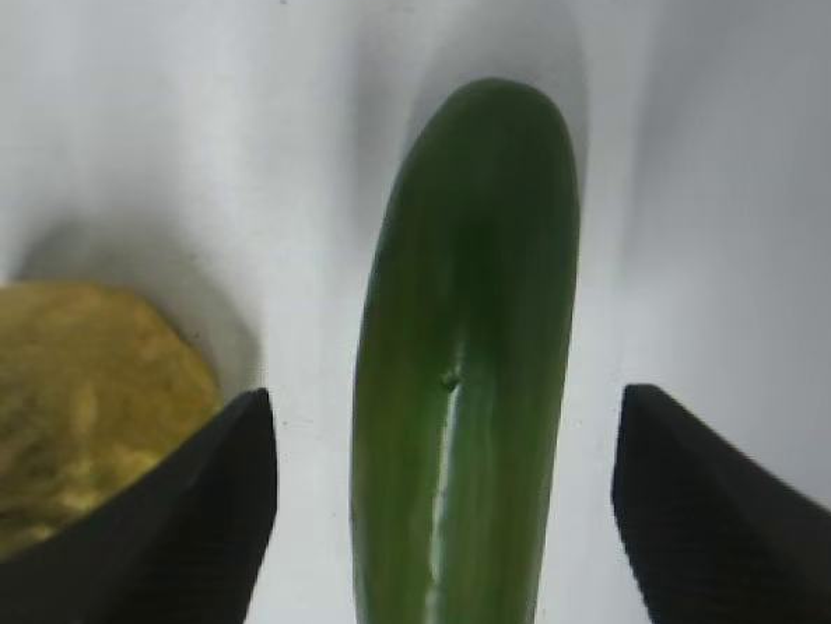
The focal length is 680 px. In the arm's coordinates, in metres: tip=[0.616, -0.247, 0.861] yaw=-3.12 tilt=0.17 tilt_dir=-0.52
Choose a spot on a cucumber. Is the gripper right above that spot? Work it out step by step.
Cucumber: pixel (470, 346)
Where the gripper would land: (453, 396)
Gap right in the picture ≈ 0.003 m
Gap up in the picture ≈ 0.010 m
Picture right, in the arm's axes = (cos(yaw), sin(yaw)) = (cos(-3.12), sin(-3.12)) = (-1.000, -0.022)
Picture up, in the arm's axes = (-sin(yaw), cos(yaw)) = (0.022, -1.000)
Move = gap right × picture right + gap up × picture up = 0.003 × (-1.000, -0.022) + 0.010 × (0.022, -1.000) = (-0.003, -0.010) m
Target = tip + move = (0.616, -0.247) + (-0.003, -0.010) = (0.613, -0.257) m
Length of the move = √((-0.003)² + (-0.010)²) = 0.010 m
Lined up (within 0.02 m)? 0.010 < 0.02, so yes
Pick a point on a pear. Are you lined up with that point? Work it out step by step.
Pear: pixel (84, 389)
Where the gripper would land: (453, 396)
Gap right in the picture ≈ -0.075 m
Gap up in the picture ≈ -0.001 m
Picture right, in the arm's axes = (cos(yaw), sin(yaw)) = (cos(-3.12), sin(-3.12)) = (-1.000, -0.022)
Picture up, in the arm's axes = (-sin(yaw), cos(yaw)) = (0.022, -1.000)
Move = gap right × picture right + gap up × picture up = -0.075 × (-1.000, -0.022) + (-0.001) × (0.022, -1.000) = (0.075, 0.003) m
Target = tip + move = (0.616, -0.247) + (0.075, 0.003) = (0.691, -0.244) m
Length of the move = √(0.075² + 0.003²) = 0.075 m
Lined up (within 0.02 m)? 0.075 ≥ 0.02, so no
